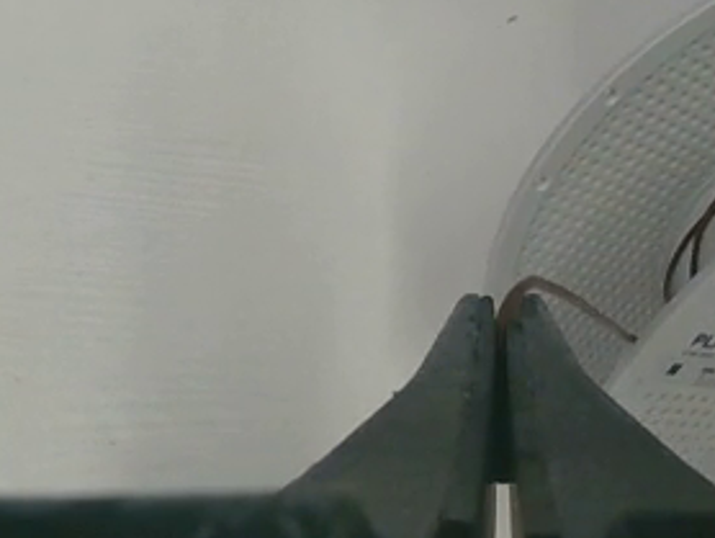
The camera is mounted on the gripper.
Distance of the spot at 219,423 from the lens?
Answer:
Roughly 16.8 inches.
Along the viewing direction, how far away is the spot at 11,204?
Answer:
The depth is 16.9 inches.
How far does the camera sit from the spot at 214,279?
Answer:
Roughly 17.3 inches.
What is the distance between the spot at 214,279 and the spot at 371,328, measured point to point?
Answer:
Somewhere around 2.8 inches.
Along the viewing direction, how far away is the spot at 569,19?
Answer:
It's about 19.8 inches away.
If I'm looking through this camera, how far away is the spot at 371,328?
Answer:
Close to 17.6 inches.
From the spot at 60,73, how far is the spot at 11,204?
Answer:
Around 2.4 inches.
